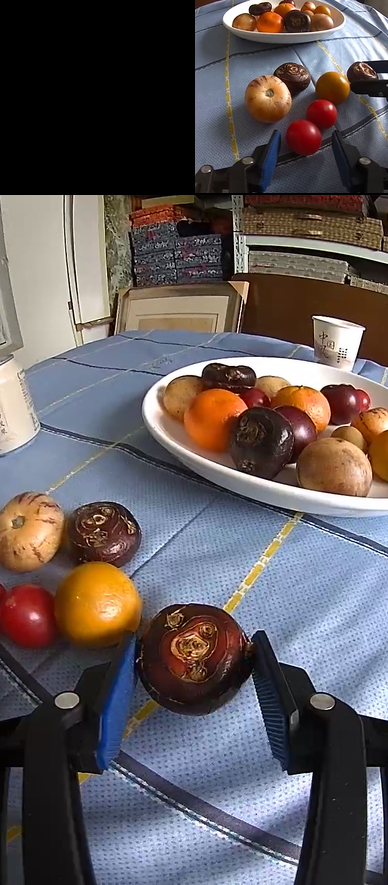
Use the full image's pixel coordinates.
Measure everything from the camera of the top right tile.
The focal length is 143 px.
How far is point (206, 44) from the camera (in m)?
0.21
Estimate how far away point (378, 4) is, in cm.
122.6
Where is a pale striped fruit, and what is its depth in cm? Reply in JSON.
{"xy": [268, 101], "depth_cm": 12.3}
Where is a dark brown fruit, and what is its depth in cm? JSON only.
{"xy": [293, 78], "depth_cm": 15.1}
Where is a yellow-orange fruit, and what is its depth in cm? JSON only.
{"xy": [333, 87], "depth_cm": 14.1}
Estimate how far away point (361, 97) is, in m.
0.18
